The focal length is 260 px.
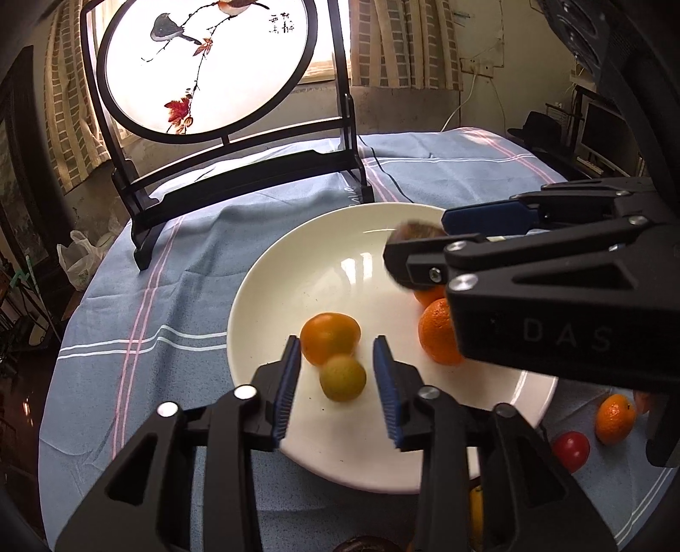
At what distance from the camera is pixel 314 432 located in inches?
5.46

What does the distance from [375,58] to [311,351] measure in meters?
0.932

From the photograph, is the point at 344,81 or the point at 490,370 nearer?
the point at 490,370

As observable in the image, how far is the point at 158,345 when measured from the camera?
186mm

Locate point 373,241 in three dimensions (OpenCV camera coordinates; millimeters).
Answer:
(37, -38, 258)

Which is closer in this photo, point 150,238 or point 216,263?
point 216,263

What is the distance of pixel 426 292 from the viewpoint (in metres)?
0.186

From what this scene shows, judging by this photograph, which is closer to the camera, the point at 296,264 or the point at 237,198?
the point at 296,264

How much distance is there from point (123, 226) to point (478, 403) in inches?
52.53

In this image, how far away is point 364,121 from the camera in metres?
0.927

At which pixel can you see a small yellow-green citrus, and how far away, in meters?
(342, 378), 0.141 meters

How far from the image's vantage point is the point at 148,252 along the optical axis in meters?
0.314

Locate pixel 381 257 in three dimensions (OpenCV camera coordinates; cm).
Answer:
(4.3, -2.1, 24.8)

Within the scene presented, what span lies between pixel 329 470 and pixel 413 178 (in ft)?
1.300

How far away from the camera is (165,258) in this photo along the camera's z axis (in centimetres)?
30.2

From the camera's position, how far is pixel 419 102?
0.866 metres

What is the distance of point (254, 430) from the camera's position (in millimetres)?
65

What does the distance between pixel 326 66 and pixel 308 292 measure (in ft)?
3.203

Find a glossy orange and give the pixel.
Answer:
[330, 338]
